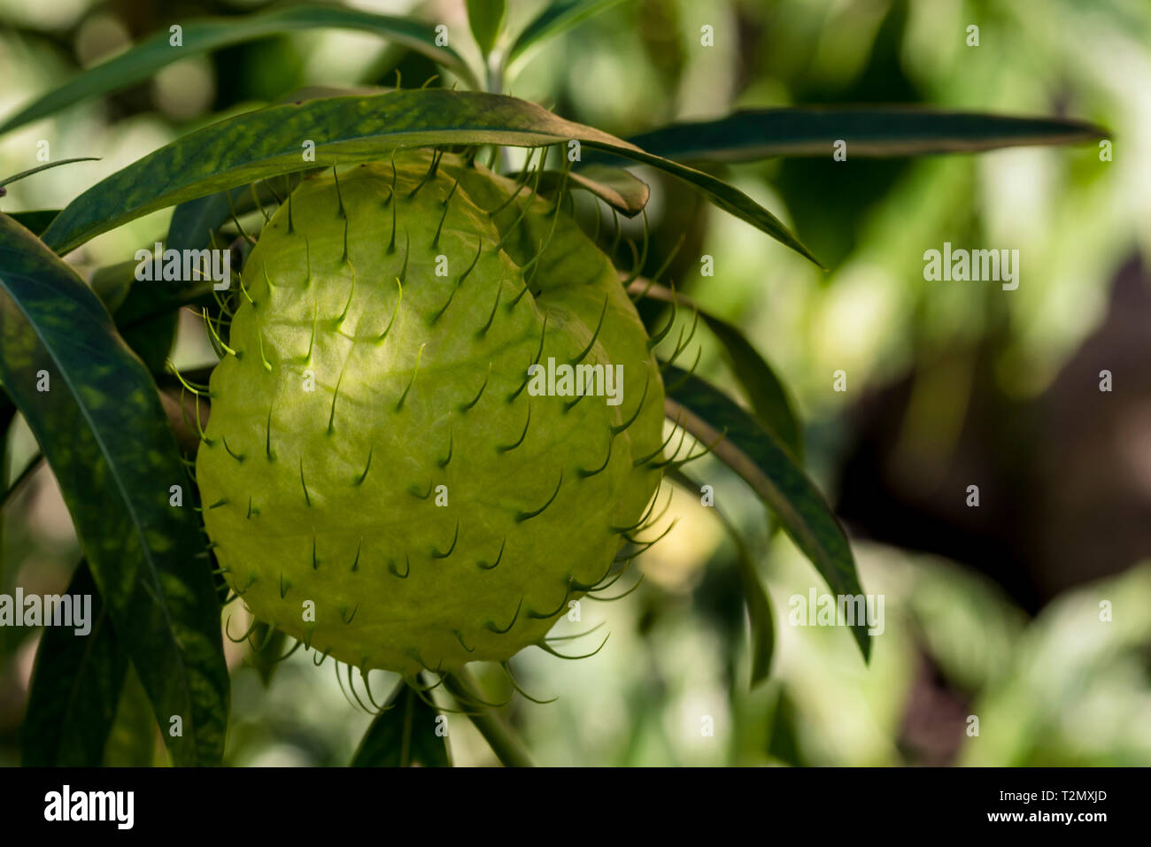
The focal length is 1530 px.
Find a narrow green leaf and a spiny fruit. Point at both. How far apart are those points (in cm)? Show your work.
Narrow green leaf: at (349, 146), depth ≈ 17.8 cm
Spiny fruit: at (426, 418), depth ≈ 18.2 cm
Offset in the image plane ≈ 3.3 cm
Depth offset = 18.2 − 17.8 = 0.4 cm
Total distance = √(offset in the image plane² + depth offset²) = √(3.3² + 0.4²) = 3.3 cm
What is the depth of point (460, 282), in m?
0.185
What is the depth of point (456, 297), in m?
0.185
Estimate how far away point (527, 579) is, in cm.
19.1
